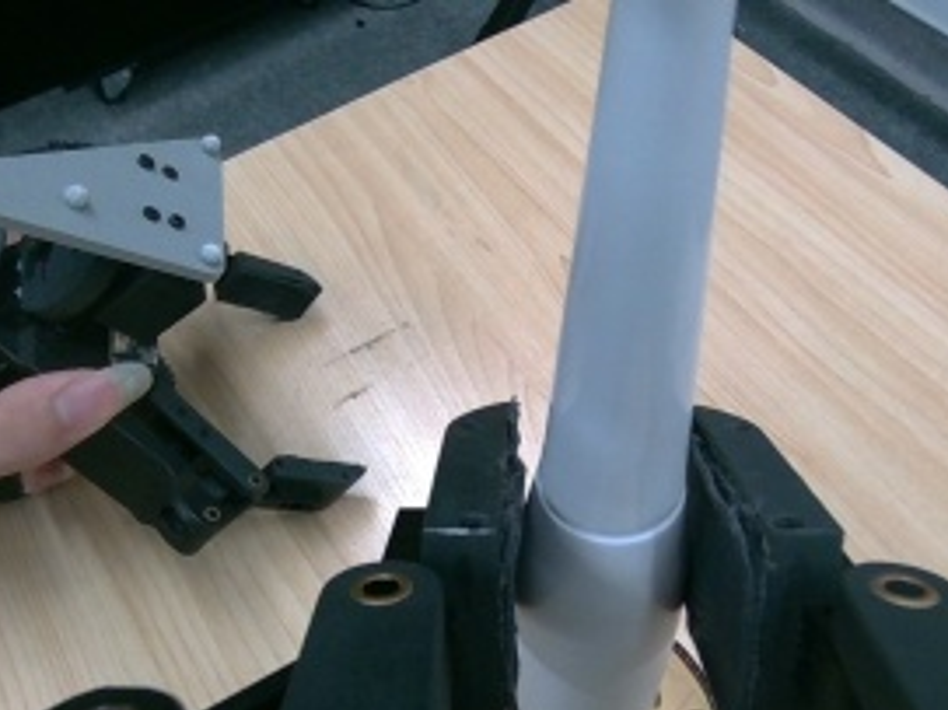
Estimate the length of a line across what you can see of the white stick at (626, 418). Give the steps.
Actual span ≈ 1.5 cm
Edge pixels: (552, 411), (688, 424)
Span in pixels = √((688 - 552)² + (424 - 411)²) = 137 px
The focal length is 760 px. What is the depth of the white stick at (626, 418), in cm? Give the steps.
Distance from the camera = focal length × actual span / span in pixels = 760 × 1.5 / 137 = 8.3 cm
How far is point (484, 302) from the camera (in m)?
0.351
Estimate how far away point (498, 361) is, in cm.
33.5
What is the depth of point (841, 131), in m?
0.402
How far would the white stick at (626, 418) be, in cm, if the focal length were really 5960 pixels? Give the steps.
Distance from the camera = focal length × actual span / span in pixels = 5960 × 1.5 / 137 = 65.3 cm
